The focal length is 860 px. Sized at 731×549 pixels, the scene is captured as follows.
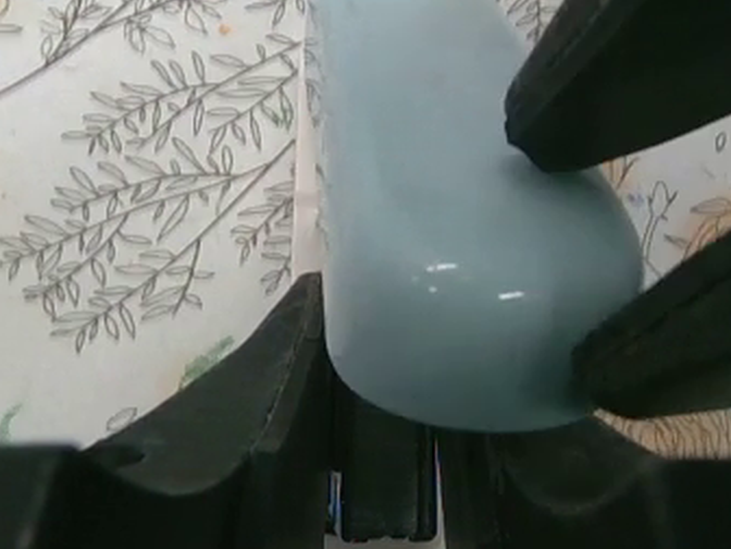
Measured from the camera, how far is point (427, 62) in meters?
0.105

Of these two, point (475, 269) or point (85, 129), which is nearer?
point (475, 269)

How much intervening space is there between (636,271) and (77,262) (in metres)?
0.115

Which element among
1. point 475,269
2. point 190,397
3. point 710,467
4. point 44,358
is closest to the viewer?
point 710,467

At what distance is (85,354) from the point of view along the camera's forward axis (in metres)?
0.159

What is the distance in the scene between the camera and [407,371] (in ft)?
0.249

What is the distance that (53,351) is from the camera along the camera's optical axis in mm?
159

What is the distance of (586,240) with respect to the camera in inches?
2.99

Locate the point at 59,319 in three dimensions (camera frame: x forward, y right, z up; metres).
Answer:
(0.160, -0.056, -0.008)

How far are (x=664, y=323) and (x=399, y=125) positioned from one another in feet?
0.131

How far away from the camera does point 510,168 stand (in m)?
0.083

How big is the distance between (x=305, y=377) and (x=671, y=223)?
0.358 ft

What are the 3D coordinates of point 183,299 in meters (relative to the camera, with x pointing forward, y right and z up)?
(0.163, -0.034, -0.004)

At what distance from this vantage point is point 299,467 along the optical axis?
7.3cm

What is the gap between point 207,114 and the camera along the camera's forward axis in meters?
0.168

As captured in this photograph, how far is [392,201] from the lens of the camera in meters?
0.079

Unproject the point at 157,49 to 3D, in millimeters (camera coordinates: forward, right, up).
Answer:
(169, -42, 45)

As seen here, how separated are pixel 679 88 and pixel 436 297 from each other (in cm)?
2.8

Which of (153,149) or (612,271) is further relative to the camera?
(153,149)

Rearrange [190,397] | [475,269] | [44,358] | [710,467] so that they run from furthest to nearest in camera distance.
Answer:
1. [44,358]
2. [190,397]
3. [475,269]
4. [710,467]

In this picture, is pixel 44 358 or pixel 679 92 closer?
pixel 679 92

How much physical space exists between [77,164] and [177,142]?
1.9cm
